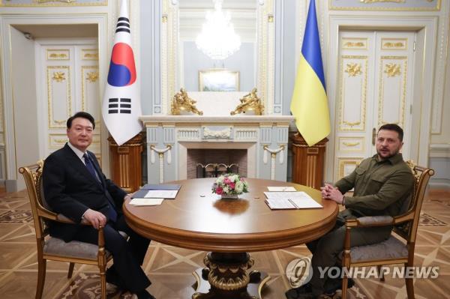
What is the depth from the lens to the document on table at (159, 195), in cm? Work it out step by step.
Edges: (145, 194), (176, 194)
Actual span across the view ≈ 18.4 cm
Span in pixels = 176 − 145 = 31 px
Focal length ≈ 320 px
Distance = focal length × actual span ÷ span in pixels = 320 × 18.4 ÷ 31 = 189.9 cm
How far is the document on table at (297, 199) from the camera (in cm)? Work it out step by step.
Edges: (266, 202), (317, 201)
Actual span across the view ≈ 28.7 cm
Span in pixels = √((317 − 266)² + (202 − 201)²) = 51 px
Distance = focal length × actual span ÷ span in pixels = 320 × 28.7 ÷ 51 = 180.1 cm
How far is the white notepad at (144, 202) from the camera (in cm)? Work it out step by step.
Edges: (129, 202), (162, 202)
Actual span across the view ≈ 18.1 cm
Span in pixels = 162 − 129 = 33 px
Distance = focal length × actual span ÷ span in pixels = 320 × 18.1 ÷ 33 = 175.5 cm
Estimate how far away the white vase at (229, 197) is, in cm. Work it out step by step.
Edges: (220, 196), (238, 196)
Actual span across the view ≈ 10.5 cm
Span in pixels = 238 − 220 = 18 px
Distance = focal length × actual span ÷ span in pixels = 320 × 10.5 ÷ 18 = 186.7 cm
